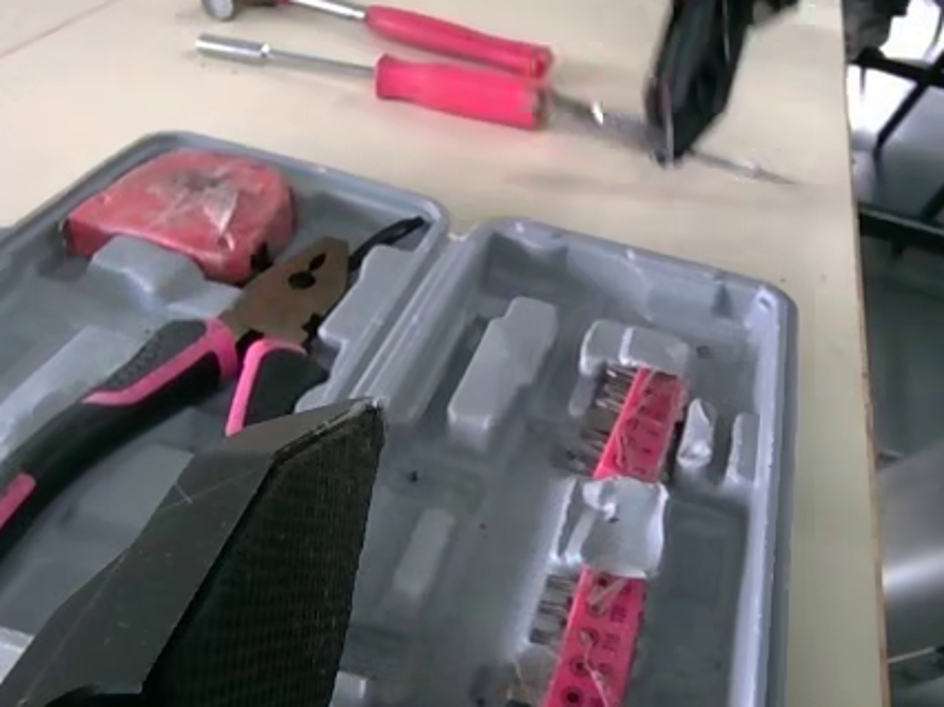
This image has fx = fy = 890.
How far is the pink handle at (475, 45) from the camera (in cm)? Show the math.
Actual size ≈ 9.8 cm
Edge pixels: (367, 17), (551, 66)
Apparent size = √((551 − 367)² + (66 − 17)²) = 190 px
Depth = focal length × actual size ÷ apparent size = 890 × 9.8 ÷ 190 = 45.9 cm
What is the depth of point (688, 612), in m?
0.212
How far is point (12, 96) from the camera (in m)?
0.367
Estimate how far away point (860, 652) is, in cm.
21.7
